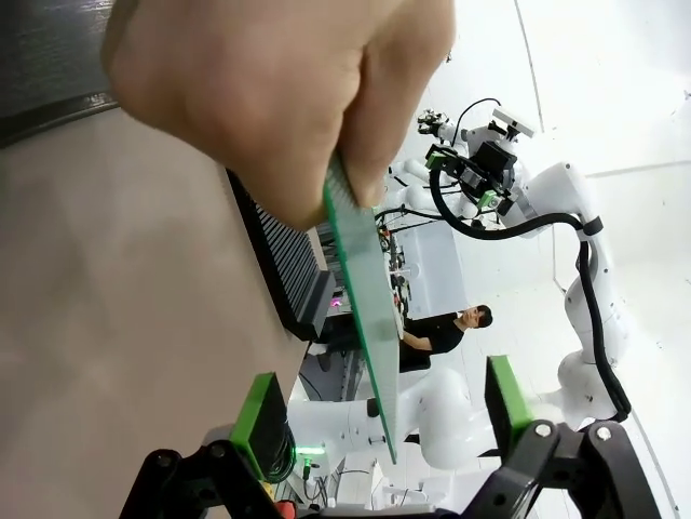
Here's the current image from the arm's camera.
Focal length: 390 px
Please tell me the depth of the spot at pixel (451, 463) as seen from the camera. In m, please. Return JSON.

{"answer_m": 0.66}

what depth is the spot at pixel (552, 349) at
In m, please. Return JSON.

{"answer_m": 3.76}

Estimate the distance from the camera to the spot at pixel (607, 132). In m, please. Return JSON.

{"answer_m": 3.47}

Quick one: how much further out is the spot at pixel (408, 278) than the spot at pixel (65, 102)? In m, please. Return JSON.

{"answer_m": 2.49}

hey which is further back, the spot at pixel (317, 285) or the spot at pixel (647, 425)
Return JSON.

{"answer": "spot at pixel (647, 425)"}

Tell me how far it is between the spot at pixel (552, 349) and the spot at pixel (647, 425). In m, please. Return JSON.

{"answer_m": 1.44}

